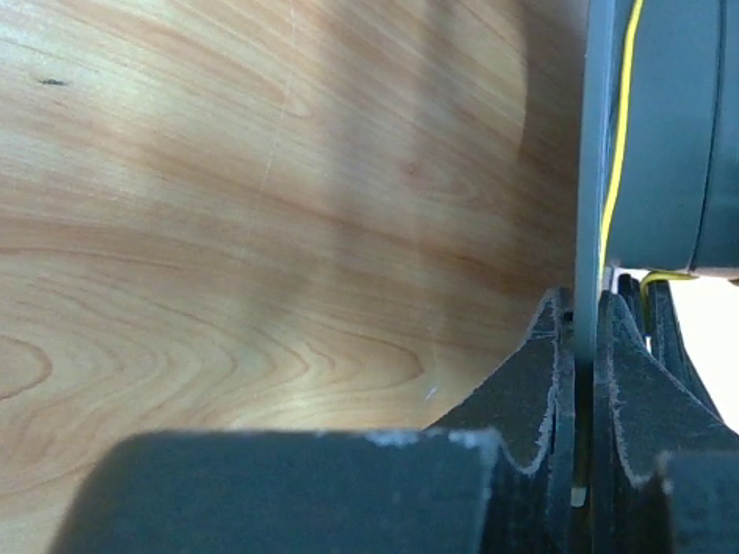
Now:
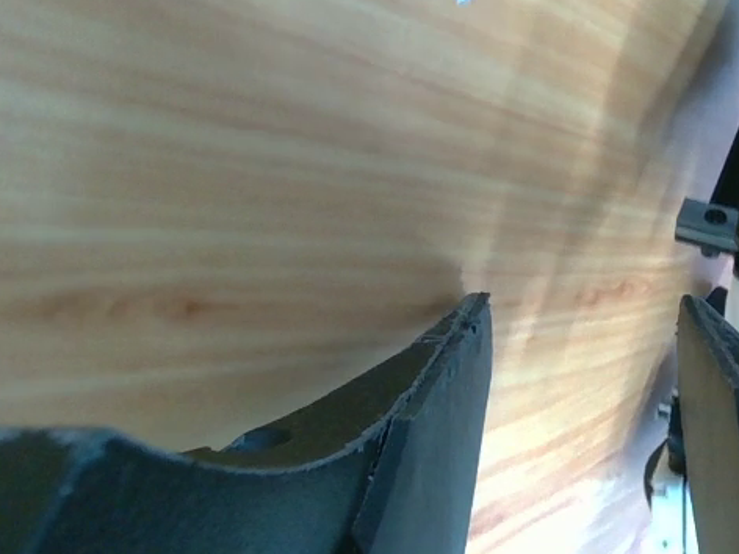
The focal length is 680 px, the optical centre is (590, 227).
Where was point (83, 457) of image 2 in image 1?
on the gripper
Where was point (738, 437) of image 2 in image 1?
on the gripper
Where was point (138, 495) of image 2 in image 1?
on the gripper
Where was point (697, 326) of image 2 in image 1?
on the gripper
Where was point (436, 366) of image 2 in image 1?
on the gripper
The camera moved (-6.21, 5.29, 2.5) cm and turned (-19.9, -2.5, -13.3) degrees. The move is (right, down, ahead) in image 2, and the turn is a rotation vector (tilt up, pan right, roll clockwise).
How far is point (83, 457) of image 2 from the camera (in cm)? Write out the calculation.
Match in image 1: it moves with the camera, so can't triangulate
Depth by eye ≈ 3.3 cm
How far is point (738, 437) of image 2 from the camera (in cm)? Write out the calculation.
Match in image 1: it moves with the camera, so can't triangulate
Depth by eye ≈ 8.7 cm
